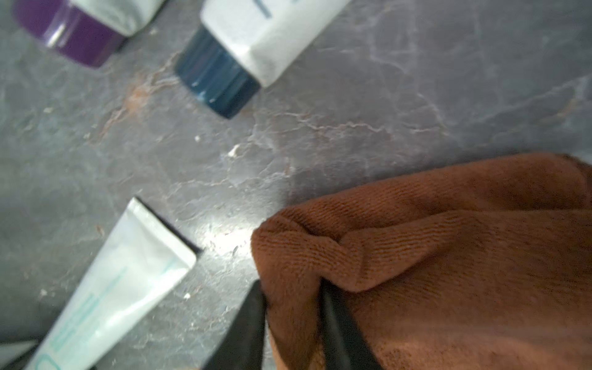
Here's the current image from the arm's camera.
1. the depth at the point at column 273, row 331, in cm?
8 cm
2. Next: the point at column 361, row 299 or the point at column 150, row 354, which is closer to the camera?
The point at column 361, row 299
3. Which is closer to the camera if you compare the point at column 120, row 314 and the point at column 89, row 106?
The point at column 89, row 106
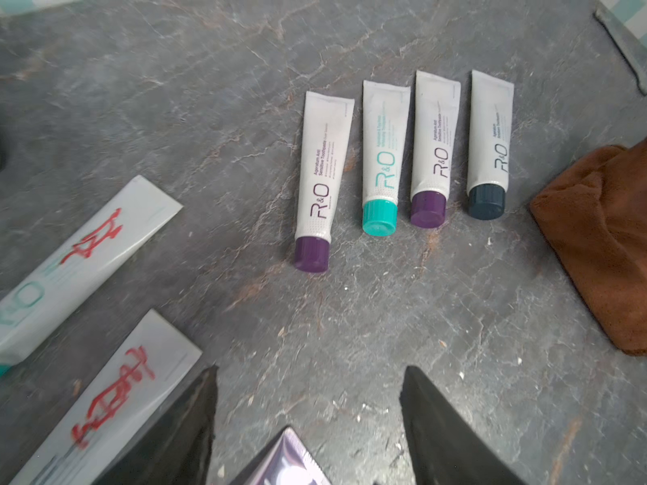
4. the depth at the point at column 586, row 394, in cm?
23 cm
5. Next: the point at column 10, row 258 or the point at column 62, row 105, which is closer to the camera?
The point at column 10, row 258
6. Which is closer to the camera if you compare the point at column 85, row 58 and the point at column 445, row 451?
The point at column 445, row 451
